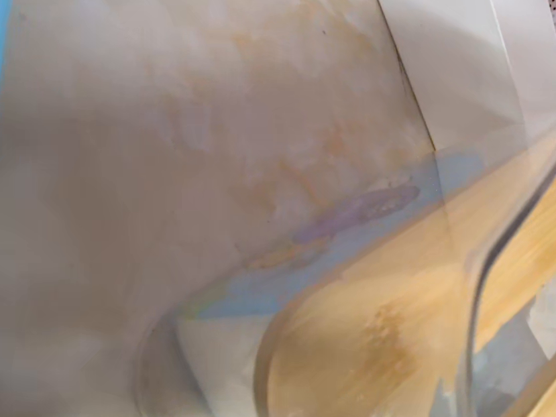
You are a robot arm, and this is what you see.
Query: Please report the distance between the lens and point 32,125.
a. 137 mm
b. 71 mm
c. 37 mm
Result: a
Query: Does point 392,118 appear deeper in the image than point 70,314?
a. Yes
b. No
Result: a
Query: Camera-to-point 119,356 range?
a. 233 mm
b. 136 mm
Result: b
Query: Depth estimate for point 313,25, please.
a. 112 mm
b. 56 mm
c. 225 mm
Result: c
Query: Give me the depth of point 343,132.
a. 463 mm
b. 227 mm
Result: b
